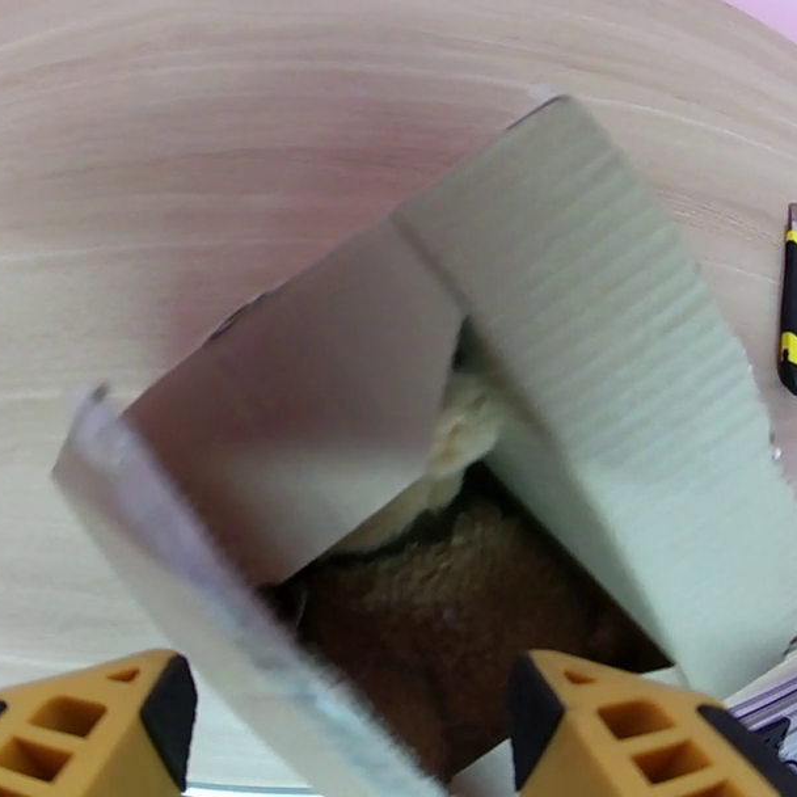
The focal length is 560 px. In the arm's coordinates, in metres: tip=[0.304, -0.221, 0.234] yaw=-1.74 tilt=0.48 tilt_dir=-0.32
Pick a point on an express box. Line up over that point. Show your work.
Express box: pixel (601, 341)
Spot straight below the gripper: (315, 491)
Error right in the picture ≈ 0.080 m
Error up in the picture ≈ 0.070 m
Picture right, in the arm's axes = (cos(yaw), sin(yaw)) = (cos(-1.74), sin(-1.74)) = (-0.168, -0.986)
Picture up, in the arm's axes = (-sin(yaw), cos(yaw)) = (0.986, -0.168)
Move = error right * picture right + error up * picture up = 0.080 * (-0.168, -0.986) + 0.070 * (0.986, -0.168) = (0.056, -0.091) m
New position = tip + move = (0.304, -0.221) + (0.056, -0.091) = (0.360, -0.312) m
Distance to move = sqrt(0.056^2 + (-0.091)^2) = 0.107 m
Already lined up (within 0.02 m)? 0.107 >= 0.02, so no
